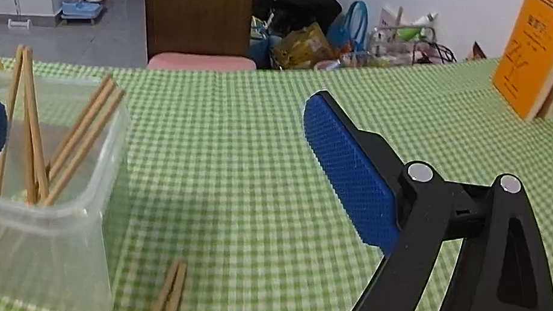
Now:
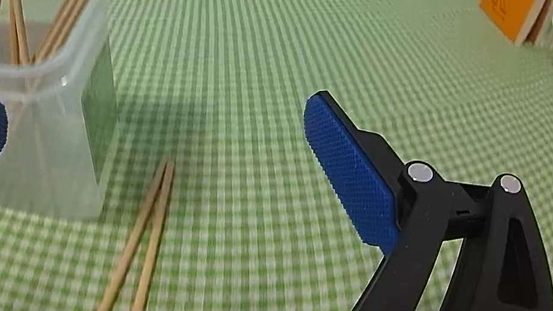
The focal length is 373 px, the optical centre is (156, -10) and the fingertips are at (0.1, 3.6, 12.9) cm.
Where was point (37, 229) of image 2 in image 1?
out of view
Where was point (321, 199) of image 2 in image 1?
[329, 298]
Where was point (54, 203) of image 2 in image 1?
[65, 298]
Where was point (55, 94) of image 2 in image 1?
[74, 222]
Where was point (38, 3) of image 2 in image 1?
[54, 108]
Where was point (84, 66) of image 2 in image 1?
[103, 190]
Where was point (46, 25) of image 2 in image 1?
[61, 128]
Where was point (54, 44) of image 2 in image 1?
[71, 156]
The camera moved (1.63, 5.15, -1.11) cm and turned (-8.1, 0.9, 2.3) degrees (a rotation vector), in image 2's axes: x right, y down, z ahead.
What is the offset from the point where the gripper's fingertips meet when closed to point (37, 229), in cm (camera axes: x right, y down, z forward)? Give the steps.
Match in image 1: out of view, so can't triangulate
Depth by eye ≈ 26.5 cm
Right of the camera ≈ -10.4 cm
Down from the camera ≈ 21.0 cm
From the fingertips = (right, down, depth) - fingertips = (-10.4, 21.0, 26.5) - (0.1, 3.6, 12.9) = (-10.5, 17.4, 13.6) cm
Between the fingers? no
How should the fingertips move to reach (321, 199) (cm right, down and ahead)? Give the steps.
Match in image 1: (329, 298)
Lens distortion: too large to triangulate
Depth by eye ≈ 27.1 cm
Right of the camera ≈ 14.7 cm
Down from the camera ≈ 18.7 cm
From the fingertips = (right, down, depth) - fingertips = (14.7, 18.7, 27.1) - (0.1, 3.6, 12.9) = (14.6, 15.1, 14.2) cm
Between the fingers? no
